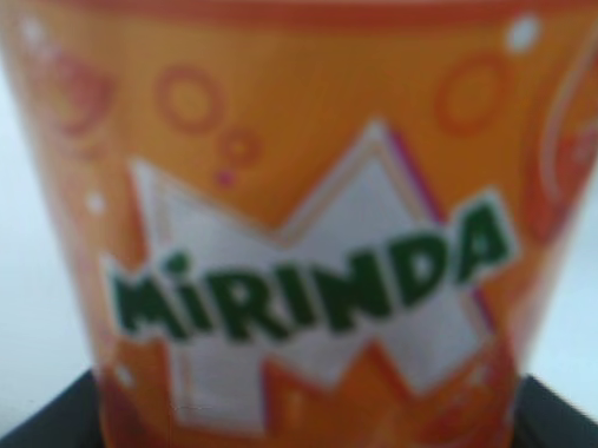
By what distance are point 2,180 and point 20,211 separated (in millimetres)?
31

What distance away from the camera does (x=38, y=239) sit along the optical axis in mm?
278

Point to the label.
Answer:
[300, 275]

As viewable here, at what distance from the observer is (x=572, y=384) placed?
0.222 metres

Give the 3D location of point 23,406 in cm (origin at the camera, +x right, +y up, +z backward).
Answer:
(-9.9, -6.5, -21.3)

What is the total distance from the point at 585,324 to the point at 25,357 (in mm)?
222

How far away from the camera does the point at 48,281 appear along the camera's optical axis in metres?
0.258

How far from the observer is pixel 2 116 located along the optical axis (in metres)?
0.363

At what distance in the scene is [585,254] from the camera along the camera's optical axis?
0.899ft

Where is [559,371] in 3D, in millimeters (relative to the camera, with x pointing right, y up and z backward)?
(98, -55, -226)

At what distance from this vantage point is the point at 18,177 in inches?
12.41

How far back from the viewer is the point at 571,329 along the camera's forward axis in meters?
0.241

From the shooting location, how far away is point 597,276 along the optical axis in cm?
26.3
